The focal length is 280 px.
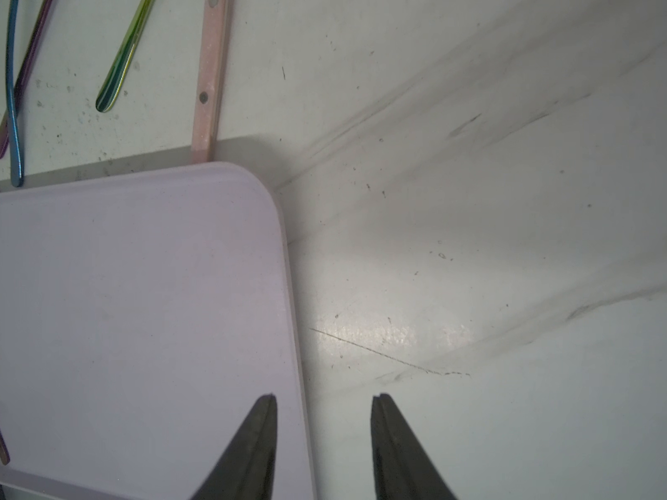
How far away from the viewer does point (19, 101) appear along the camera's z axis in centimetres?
20.4

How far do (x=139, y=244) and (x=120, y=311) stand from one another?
56 millimetres

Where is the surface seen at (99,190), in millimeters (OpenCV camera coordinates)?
(-165, -39, 194)

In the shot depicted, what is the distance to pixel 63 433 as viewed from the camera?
0.829ft

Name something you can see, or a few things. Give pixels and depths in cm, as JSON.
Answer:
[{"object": "green-handled utensil", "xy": [122, 65], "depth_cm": 17.9}]

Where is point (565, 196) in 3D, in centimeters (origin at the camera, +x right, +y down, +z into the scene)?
(11.3, -2.5, 13.9)

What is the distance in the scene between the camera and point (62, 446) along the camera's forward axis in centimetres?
25.7

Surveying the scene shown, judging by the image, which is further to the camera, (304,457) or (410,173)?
(304,457)

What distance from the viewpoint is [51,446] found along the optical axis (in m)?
0.261

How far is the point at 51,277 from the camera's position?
0.219 m

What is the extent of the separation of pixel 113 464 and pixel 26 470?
0.124 metres

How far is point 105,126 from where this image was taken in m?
0.190

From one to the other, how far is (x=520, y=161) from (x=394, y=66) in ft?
0.255

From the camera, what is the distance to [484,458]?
171 millimetres

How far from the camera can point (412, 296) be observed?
0.164 meters

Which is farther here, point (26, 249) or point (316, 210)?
point (26, 249)

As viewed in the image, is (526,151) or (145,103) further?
(145,103)

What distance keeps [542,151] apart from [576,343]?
0.312 feet
